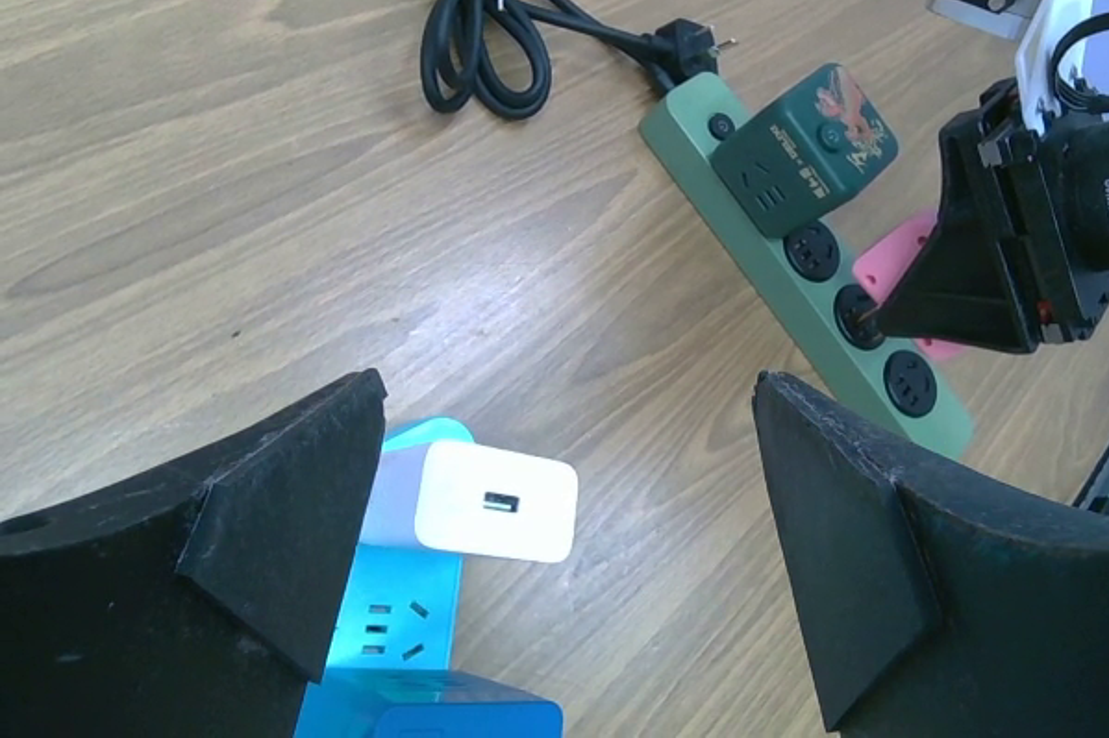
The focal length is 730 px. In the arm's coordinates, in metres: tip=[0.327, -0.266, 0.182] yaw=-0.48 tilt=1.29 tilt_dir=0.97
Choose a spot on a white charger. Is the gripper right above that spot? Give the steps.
White charger: at (454, 496)
Going straight down, the gripper lands at: (475, 446)
Gap right in the picture ≈ -0.006 m
Gap up in the picture ≈ -0.015 m
Picture right, in the arm's axes = (cos(yaw), sin(yaw)) = (cos(-0.48), sin(-0.48)) = (0.887, -0.462)
Picture up, in the arm's axes = (-sin(yaw), cos(yaw)) = (0.462, 0.887)
Move = gap right * picture right + gap up * picture up = -0.006 * (0.887, -0.462) + (-0.015) * (0.462, 0.887) = (-0.012, -0.011) m
Target = tip + move = (0.327, -0.266) + (-0.012, -0.011) = (0.315, -0.277) m
Distance to move = sqrt((-0.012)^2 + (-0.011)^2) = 0.016 m
Lined up (within 0.02 m)? 0.016 < 0.02, so yes
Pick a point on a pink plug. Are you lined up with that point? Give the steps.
Pink plug: at (882, 265)
Going straight down, the gripper lands at: (475, 446)
Gap right in the picture ≈ 0.198 m
Gap up in the picture ≈ 0.103 m
Picture right, in the arm's axes = (cos(yaw), sin(yaw)) = (cos(-0.48), sin(-0.48)) = (0.887, -0.462)
Picture up, in the arm's axes = (-sin(yaw), cos(yaw)) = (0.462, 0.887)
Move = gap right * picture right + gap up * picture up = 0.198 * (0.887, -0.462) + 0.103 * (0.462, 0.887) = (0.223, 0.000) m
Target = tip + move = (0.327, -0.266) + (0.223, 0.000) = (0.550, -0.266) m
Distance to move = sqrt(0.223^2 + 0.000^2) = 0.223 m
Lined up (within 0.02 m)? 0.223 >= 0.02, so no
